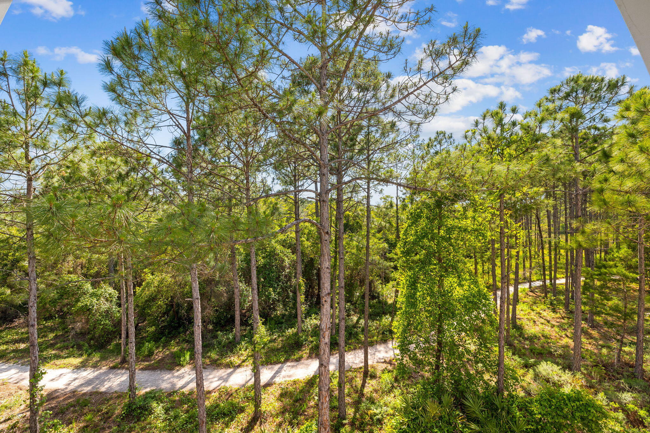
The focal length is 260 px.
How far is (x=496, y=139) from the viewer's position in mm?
7523

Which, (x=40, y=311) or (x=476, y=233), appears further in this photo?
(x=40, y=311)

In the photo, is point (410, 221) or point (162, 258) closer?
point (162, 258)

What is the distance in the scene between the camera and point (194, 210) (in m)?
3.66

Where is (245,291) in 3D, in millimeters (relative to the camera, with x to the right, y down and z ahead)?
(-4252, 3990, 13594)

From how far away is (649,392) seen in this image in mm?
8016

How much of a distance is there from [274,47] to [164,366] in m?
12.7

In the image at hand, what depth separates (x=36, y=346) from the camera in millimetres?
6586

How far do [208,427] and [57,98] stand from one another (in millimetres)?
9009

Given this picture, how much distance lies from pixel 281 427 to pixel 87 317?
1127 centimetres

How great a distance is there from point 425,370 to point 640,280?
845 cm

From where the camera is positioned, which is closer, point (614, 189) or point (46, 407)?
point (614, 189)

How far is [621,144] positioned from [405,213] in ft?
15.3

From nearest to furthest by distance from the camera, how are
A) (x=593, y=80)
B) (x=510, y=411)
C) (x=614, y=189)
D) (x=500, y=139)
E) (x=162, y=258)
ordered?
(x=162, y=258), (x=614, y=189), (x=510, y=411), (x=500, y=139), (x=593, y=80)

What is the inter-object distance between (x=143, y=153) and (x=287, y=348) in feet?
32.7

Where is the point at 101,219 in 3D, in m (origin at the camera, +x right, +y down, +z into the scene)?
(-2.63, 0.03, 3.01)

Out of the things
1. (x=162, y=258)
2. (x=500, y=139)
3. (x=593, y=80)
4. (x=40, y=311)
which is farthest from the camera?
(x=40, y=311)

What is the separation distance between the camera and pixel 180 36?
12.7ft

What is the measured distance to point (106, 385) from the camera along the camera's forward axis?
930 centimetres

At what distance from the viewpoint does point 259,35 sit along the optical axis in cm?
397

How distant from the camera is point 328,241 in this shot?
5023 millimetres

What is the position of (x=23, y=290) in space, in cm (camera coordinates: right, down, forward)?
(-1727, 426, 1462)

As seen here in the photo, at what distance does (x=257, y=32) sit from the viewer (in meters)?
3.99
